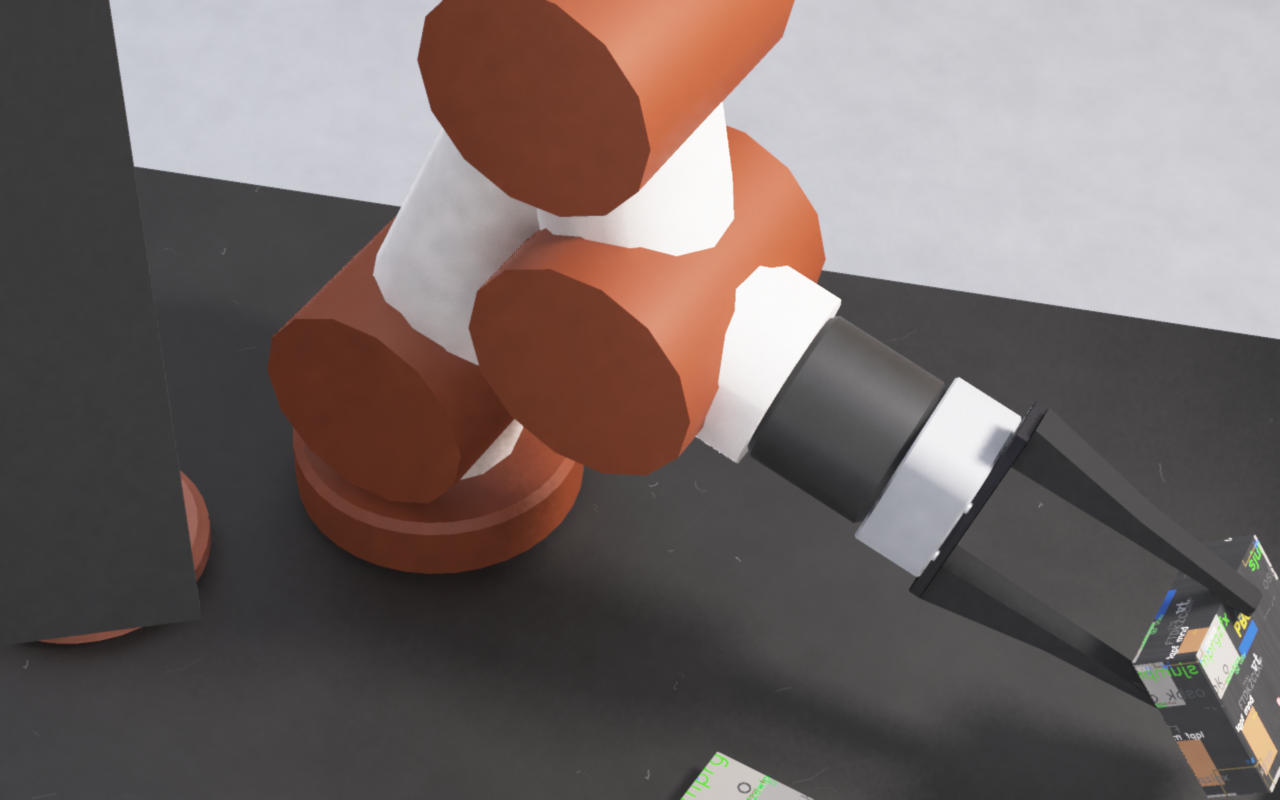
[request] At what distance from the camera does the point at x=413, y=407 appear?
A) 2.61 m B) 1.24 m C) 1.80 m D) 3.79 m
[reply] B
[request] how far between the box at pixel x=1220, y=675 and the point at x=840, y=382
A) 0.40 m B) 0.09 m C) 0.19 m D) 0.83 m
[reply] C
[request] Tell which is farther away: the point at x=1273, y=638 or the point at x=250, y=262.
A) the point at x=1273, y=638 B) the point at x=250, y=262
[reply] B
